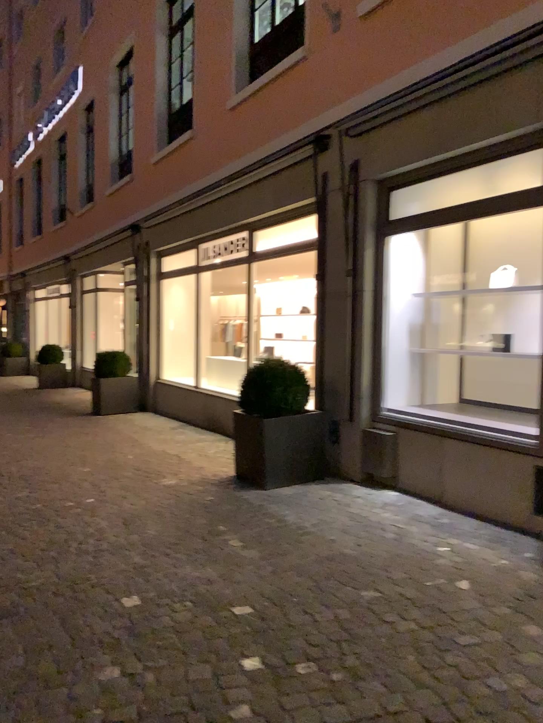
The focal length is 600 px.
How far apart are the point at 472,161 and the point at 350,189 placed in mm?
1113

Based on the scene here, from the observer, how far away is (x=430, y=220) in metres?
4.43

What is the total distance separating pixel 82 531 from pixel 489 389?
10.2 ft

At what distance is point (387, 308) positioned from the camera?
491 centimetres

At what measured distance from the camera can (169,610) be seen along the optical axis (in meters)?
2.82

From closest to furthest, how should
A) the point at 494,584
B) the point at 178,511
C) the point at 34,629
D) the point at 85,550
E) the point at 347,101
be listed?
the point at 34,629
the point at 494,584
the point at 85,550
the point at 178,511
the point at 347,101

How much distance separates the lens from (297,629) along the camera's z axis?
2.61 meters

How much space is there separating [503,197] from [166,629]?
3263mm

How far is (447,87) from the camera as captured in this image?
403 centimetres

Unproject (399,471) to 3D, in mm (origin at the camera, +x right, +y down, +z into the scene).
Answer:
(1017, 937, 4750)

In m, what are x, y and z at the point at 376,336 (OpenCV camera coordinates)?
(0.88, -0.15, 4.97)

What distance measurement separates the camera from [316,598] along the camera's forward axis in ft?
9.54

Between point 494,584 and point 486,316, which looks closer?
point 494,584

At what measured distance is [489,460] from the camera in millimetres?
4062

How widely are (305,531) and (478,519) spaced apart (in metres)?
1.21

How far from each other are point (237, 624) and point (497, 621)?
1140 millimetres

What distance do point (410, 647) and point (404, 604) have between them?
38 centimetres

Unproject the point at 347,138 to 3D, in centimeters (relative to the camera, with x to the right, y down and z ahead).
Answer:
(64, -177, 493)

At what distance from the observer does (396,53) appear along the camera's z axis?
4.50 metres

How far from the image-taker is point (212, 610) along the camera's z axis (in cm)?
282

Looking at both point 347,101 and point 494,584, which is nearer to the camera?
point 494,584

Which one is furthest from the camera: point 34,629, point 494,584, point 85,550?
point 85,550
